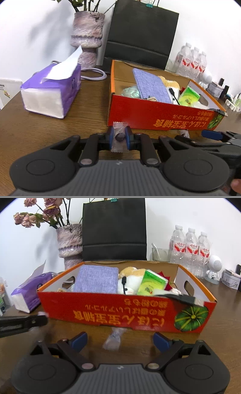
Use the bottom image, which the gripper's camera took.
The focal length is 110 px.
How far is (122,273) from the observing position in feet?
1.017

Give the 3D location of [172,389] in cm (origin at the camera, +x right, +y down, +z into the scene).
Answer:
(2.4, 3.7, 3.6)

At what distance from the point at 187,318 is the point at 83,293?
163mm

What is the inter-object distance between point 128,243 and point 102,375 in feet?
1.347

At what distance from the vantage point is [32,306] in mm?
245

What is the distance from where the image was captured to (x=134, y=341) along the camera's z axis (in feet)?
0.558

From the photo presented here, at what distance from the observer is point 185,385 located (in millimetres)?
36

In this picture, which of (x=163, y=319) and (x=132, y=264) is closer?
(x=163, y=319)

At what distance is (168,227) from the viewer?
0.372m

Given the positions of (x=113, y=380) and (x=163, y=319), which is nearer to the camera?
(x=113, y=380)

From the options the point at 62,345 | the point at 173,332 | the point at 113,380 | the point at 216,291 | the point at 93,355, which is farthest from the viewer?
the point at 216,291

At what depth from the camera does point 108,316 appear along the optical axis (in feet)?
0.586

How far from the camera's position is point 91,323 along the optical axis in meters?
0.197

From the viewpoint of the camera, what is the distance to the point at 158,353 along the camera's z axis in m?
0.148

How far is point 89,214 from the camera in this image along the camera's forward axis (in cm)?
31.8

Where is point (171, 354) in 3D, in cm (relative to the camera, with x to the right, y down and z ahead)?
(3.5, 3.3, 6.6)

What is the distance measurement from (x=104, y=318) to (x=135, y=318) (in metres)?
0.051

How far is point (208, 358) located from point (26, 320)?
0.178 meters

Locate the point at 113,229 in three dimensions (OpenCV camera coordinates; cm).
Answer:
(-2.5, -28.6, 34.4)

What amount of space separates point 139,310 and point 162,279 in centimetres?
9.0

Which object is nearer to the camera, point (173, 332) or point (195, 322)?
point (195, 322)

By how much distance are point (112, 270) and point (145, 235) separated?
200 mm

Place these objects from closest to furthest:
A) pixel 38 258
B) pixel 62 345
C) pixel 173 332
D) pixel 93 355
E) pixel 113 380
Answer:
pixel 113 380 → pixel 62 345 → pixel 93 355 → pixel 173 332 → pixel 38 258
